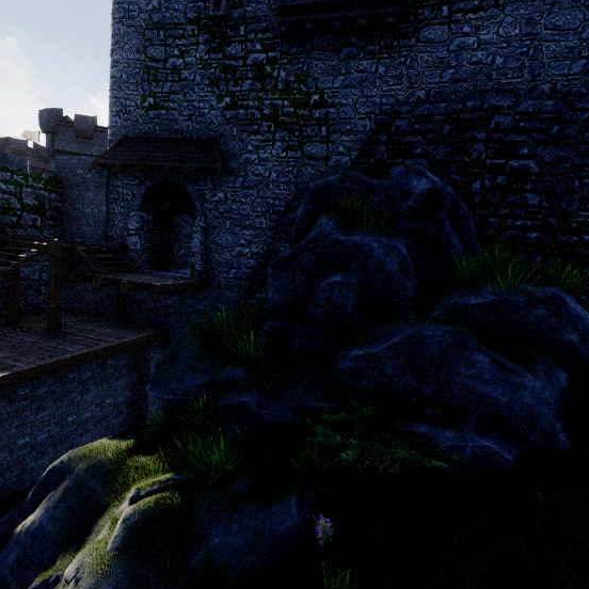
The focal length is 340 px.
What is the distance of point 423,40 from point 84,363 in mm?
14870

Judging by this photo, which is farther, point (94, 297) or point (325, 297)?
point (94, 297)

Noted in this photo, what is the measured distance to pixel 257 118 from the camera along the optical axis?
42.0ft

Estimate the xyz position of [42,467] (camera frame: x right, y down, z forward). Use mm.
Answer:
(-7839, 5406, 10928)

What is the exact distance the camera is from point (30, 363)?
9794 mm

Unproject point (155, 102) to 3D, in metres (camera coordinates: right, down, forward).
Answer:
(-5.62, -7.79, 14.12)

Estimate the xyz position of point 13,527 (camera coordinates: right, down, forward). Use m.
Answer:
(-5.87, 4.89, 7.37)

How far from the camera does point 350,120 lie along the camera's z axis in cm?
1172

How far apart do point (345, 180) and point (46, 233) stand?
541 inches

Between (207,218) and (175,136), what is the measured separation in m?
3.58

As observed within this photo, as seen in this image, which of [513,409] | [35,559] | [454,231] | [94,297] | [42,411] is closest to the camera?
[513,409]

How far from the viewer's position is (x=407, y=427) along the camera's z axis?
640cm

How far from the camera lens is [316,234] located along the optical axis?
8739 mm

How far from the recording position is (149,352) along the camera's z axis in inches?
558

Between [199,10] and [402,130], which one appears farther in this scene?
[199,10]

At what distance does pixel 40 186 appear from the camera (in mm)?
15032

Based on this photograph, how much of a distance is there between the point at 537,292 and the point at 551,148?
17.9ft

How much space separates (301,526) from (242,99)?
1348 centimetres

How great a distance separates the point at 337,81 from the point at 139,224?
975cm

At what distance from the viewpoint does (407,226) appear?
8.96 metres

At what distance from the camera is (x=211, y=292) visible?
13.9 meters

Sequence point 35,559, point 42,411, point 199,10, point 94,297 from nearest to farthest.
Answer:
point 35,559
point 42,411
point 199,10
point 94,297

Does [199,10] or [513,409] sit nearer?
[513,409]
